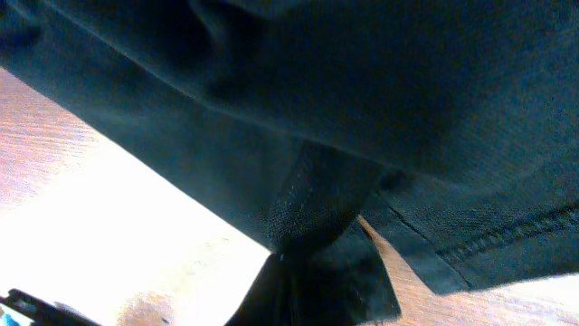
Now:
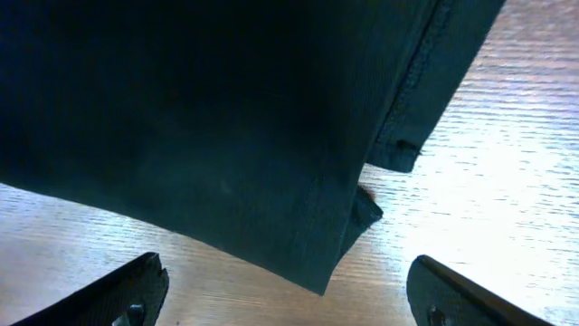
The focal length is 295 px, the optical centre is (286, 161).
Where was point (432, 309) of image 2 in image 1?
on the gripper
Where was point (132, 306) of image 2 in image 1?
on the gripper
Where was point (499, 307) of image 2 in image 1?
on the gripper
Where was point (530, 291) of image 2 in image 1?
out of view
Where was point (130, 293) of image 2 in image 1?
on the gripper
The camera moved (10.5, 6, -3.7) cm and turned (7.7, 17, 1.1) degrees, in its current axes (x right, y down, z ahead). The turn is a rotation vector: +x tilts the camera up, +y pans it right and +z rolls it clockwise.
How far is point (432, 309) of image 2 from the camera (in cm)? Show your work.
Same point in image 1: it moves with the camera, so can't triangulate
Depth by eye ≈ 8.1 cm
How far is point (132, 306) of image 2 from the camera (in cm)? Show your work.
Same point in image 1: it moves with the camera, so can't triangulate
Depth by eye ≈ 7.7 cm
